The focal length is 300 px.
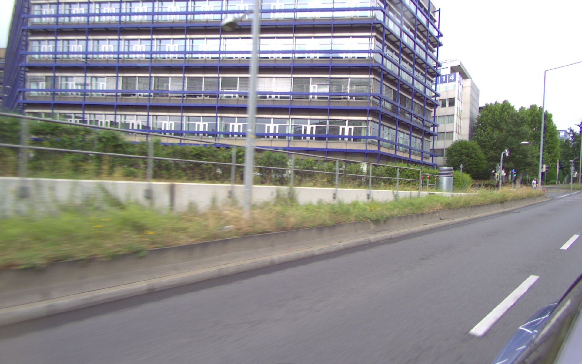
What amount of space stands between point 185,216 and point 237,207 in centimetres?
146

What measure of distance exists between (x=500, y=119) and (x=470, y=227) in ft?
205

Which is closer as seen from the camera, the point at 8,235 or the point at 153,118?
the point at 8,235

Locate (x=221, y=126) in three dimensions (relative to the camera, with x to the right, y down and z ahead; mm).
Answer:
(-6631, -5073, 30416)

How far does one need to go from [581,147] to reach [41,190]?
89264 mm

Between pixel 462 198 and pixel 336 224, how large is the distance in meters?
10.3

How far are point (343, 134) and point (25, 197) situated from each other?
24714mm

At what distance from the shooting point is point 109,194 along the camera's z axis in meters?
5.91

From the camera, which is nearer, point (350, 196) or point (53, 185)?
point (53, 185)

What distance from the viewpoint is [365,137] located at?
92.6 feet

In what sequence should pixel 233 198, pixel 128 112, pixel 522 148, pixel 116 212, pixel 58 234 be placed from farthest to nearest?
1. pixel 522 148
2. pixel 128 112
3. pixel 233 198
4. pixel 116 212
5. pixel 58 234

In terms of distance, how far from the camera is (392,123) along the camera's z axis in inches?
1204

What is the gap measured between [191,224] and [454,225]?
8812 millimetres

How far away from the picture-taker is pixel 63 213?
506 centimetres

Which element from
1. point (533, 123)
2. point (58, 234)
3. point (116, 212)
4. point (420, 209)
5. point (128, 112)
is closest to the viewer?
point (58, 234)

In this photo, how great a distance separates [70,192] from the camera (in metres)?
5.55

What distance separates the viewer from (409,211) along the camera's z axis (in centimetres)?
988

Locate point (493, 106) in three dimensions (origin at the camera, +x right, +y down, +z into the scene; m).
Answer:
(42.94, -14.44, 62.74)

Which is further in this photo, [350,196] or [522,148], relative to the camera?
[522,148]

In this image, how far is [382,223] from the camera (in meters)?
8.66

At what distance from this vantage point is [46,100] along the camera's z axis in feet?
104

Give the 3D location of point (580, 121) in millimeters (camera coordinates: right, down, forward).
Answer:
(61355, -11423, 62896)

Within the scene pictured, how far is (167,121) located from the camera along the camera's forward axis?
3062 cm
